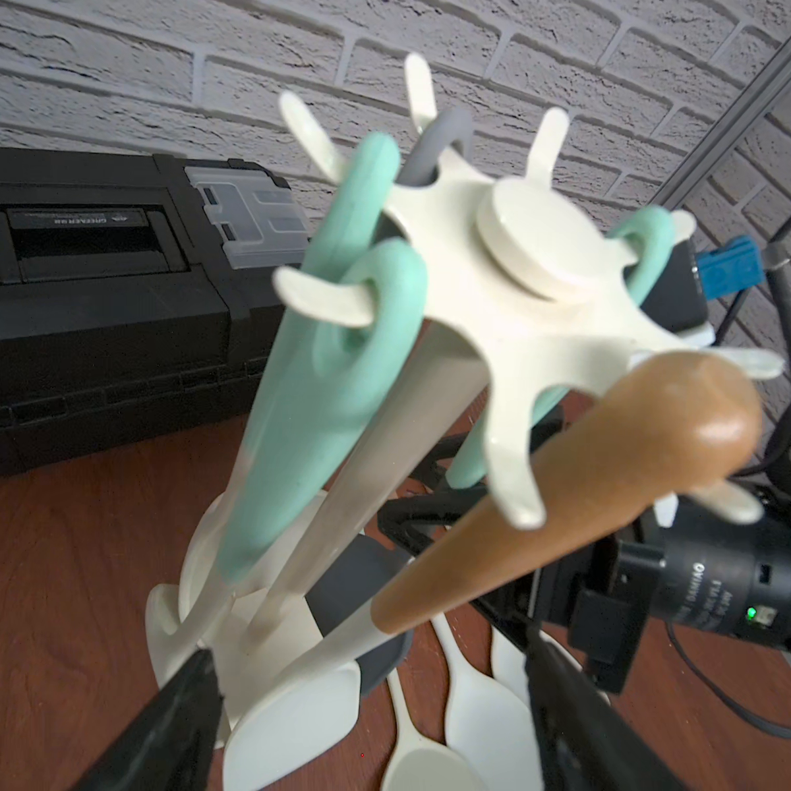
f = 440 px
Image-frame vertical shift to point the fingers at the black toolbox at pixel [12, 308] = Up
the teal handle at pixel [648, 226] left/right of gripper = Right
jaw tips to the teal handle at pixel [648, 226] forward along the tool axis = 4.3 centimetres
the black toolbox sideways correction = Left: 23.8 centimetres
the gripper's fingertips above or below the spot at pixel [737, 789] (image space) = Above
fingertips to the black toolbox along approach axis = 22.3 centimetres
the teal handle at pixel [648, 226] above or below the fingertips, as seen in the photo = Above
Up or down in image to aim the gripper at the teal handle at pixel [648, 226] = Up
